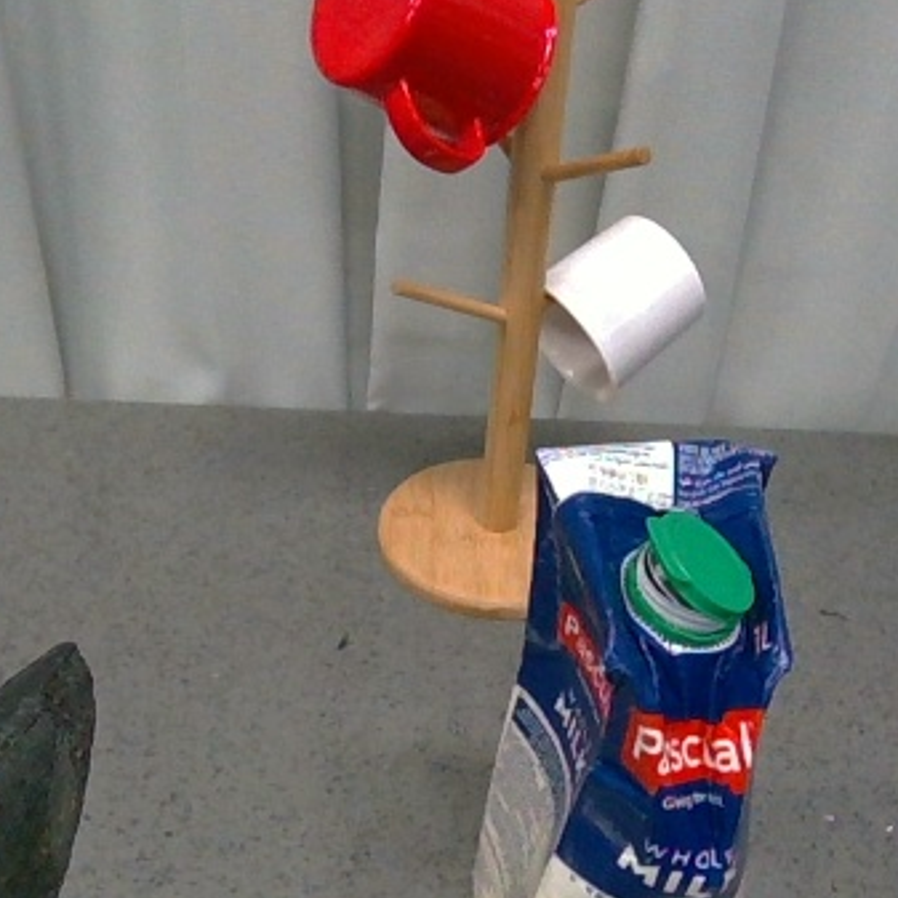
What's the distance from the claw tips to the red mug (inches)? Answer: 13.0
